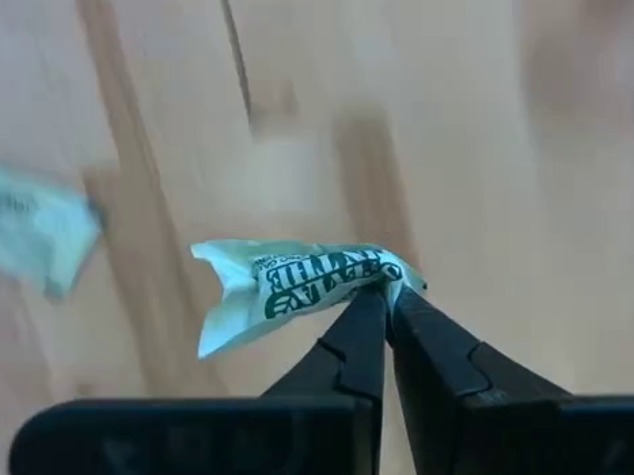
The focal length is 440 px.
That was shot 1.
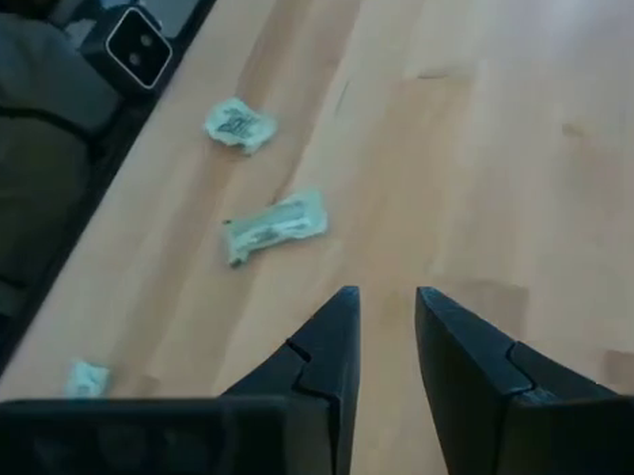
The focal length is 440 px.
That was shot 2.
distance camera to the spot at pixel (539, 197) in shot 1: 138 mm.
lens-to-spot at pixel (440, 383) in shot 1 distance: 63 mm.
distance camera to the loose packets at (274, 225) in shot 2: 236 mm.
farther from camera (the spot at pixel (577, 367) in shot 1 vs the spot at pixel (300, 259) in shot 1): The spot at pixel (577, 367) in shot 1.
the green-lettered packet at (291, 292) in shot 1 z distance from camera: 98 mm.
